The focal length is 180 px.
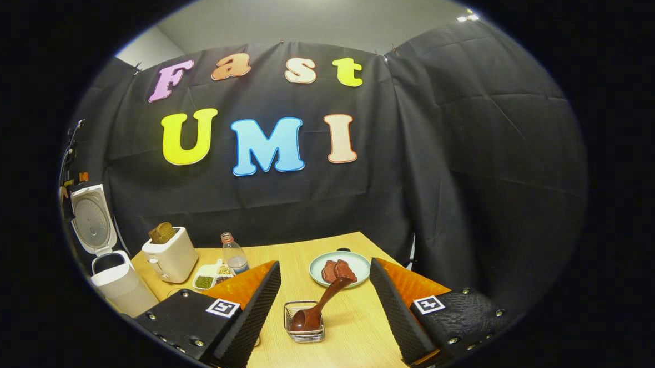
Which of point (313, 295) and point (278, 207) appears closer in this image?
point (313, 295)

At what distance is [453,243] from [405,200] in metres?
0.417

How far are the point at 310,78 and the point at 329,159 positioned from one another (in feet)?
1.922

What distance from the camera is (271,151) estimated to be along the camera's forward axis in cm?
84.5

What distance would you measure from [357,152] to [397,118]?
41.1cm

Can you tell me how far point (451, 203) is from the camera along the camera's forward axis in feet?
2.473

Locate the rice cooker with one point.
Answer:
[112,273]

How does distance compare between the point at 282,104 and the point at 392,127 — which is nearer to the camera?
the point at 282,104

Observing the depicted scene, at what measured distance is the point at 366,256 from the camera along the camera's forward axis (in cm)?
60.0

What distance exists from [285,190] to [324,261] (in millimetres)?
447

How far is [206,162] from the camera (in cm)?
74.0

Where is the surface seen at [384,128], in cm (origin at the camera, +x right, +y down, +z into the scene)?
(34.5, -38.3, 100.2)

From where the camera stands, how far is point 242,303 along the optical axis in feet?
0.227

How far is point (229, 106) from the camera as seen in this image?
2.477 feet

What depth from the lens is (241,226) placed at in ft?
2.650

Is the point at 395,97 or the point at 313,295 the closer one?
the point at 313,295

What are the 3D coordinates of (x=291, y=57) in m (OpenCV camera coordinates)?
(-0.220, -0.905, 0.842)

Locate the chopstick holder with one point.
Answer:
[304, 330]

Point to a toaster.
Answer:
(171, 256)

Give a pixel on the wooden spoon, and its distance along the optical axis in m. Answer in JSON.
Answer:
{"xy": [316, 307], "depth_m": 0.263}

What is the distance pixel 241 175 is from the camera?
80.4 centimetres
